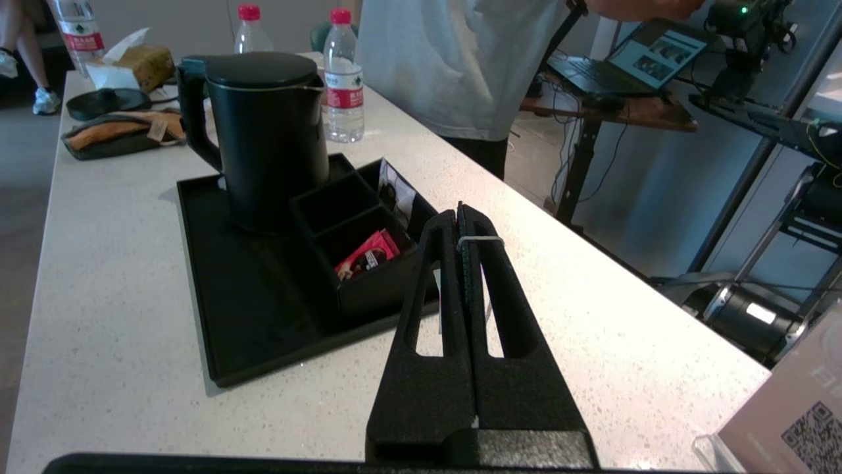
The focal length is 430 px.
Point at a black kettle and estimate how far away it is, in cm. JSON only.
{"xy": [264, 84], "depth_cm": 44.0}
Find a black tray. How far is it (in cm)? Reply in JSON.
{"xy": [281, 315], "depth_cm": 43.3}
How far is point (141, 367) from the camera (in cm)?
37.8
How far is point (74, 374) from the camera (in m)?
0.369
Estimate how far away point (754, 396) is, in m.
0.311
